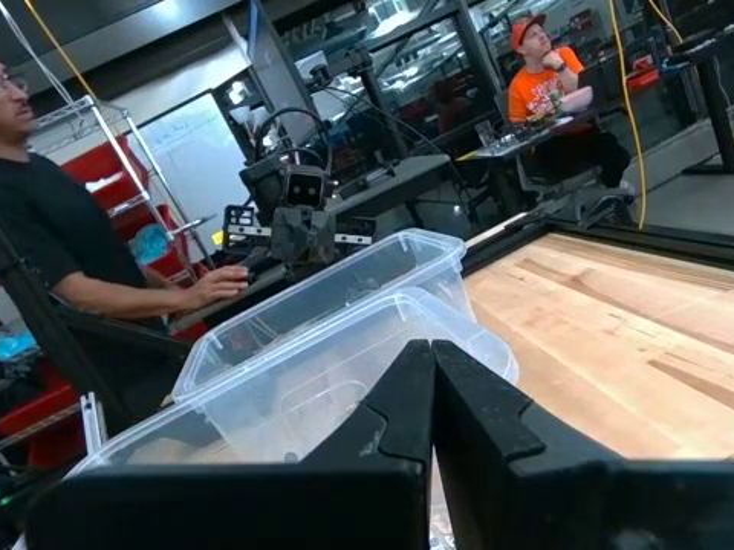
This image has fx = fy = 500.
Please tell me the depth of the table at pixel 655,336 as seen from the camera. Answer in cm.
41.4 centimetres

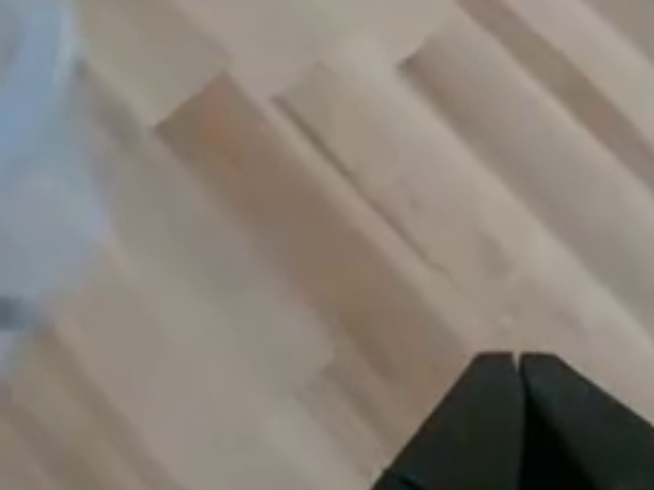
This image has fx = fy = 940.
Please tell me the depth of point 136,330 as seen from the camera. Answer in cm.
36.4 centimetres

